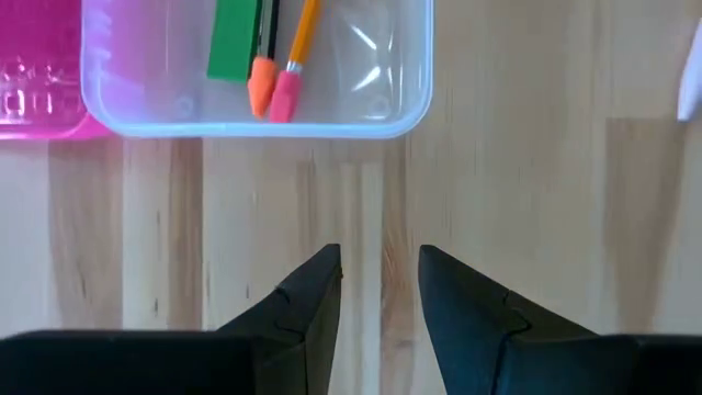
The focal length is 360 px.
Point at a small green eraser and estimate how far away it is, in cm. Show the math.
Location: (237, 44)
Endpoints: (212, 36), (257, 42)
Span in the image = √((257 - 212)² + (42 - 36)²) = 45 px
Physical span ≈ 2.1 cm
Distance = focal length · physical span / span in the image = 360 · 2.1 / 45 = 16.8 cm
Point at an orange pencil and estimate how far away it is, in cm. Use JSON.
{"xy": [289, 87], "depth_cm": 15.6}
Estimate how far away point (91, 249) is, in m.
0.183
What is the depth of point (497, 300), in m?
0.071
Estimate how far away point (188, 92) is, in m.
0.172
